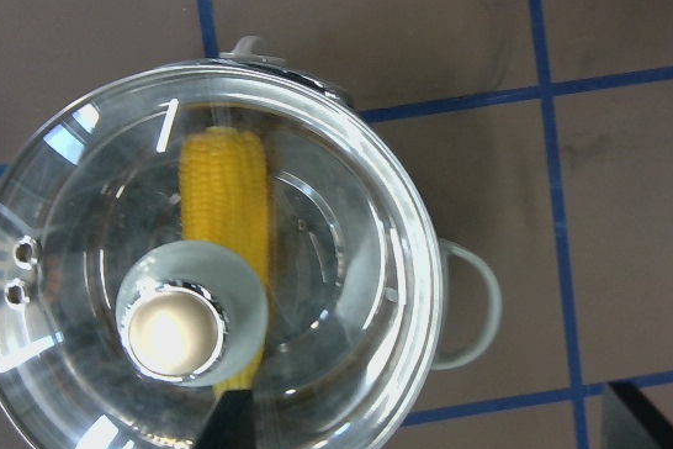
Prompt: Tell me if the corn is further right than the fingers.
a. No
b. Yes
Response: a

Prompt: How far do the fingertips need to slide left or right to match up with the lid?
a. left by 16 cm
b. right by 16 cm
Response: a

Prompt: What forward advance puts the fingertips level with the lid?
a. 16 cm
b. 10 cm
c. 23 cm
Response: a

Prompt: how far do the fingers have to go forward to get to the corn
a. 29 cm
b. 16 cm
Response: b

